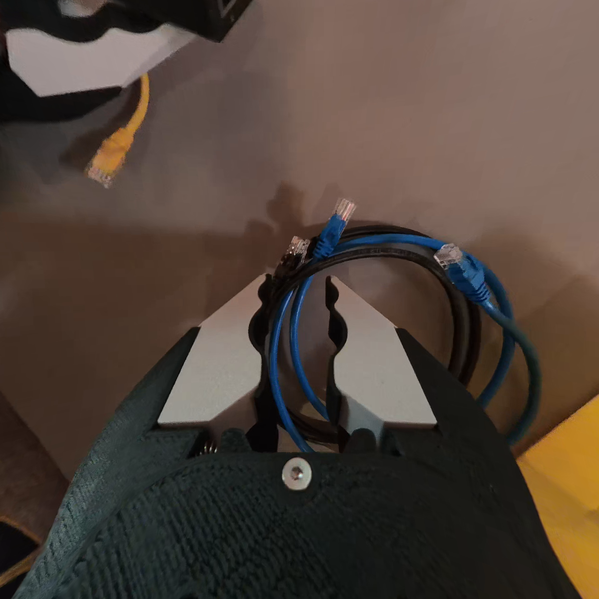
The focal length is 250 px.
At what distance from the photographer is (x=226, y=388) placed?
0.235 ft

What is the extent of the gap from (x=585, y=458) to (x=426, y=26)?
0.29 metres

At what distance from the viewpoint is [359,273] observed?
0.599 feet

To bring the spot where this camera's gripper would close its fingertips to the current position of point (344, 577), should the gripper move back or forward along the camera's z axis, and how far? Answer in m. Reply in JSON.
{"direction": "back", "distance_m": 0.115}

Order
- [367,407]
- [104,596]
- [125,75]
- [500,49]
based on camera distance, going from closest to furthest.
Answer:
[104,596], [367,407], [125,75], [500,49]

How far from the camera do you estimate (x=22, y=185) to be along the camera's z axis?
0.19 metres

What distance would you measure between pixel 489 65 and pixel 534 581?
262 mm

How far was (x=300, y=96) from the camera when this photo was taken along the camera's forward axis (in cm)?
18.0

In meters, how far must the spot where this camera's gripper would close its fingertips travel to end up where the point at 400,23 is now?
0.19

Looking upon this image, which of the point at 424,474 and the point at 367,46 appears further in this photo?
the point at 367,46

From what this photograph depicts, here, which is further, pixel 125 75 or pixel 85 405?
pixel 85 405

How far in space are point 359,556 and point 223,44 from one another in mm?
273

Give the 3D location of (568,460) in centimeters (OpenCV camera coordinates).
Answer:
(16.3, 9.8, 15.2)

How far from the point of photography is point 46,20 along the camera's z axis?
109mm

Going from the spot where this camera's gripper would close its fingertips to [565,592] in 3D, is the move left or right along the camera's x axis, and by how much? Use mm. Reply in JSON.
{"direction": "right", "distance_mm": 42}

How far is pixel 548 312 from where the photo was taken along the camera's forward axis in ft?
0.58

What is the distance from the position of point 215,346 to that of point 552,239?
0.23 m

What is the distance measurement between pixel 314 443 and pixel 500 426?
13.4 centimetres

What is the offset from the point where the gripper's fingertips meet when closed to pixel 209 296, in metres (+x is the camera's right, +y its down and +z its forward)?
(-0.067, 0.011, 0.035)

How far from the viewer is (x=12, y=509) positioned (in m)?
0.19

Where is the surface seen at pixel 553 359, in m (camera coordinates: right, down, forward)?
(0.178, 0.042, 0.176)

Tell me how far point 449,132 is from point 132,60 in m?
0.19

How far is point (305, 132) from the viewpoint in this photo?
0.594 feet

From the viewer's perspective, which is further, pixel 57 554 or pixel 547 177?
pixel 547 177

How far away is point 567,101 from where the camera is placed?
0.17m

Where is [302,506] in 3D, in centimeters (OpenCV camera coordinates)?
(0.0, 3.8, 4.6)

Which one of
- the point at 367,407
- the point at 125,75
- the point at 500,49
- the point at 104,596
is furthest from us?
the point at 500,49
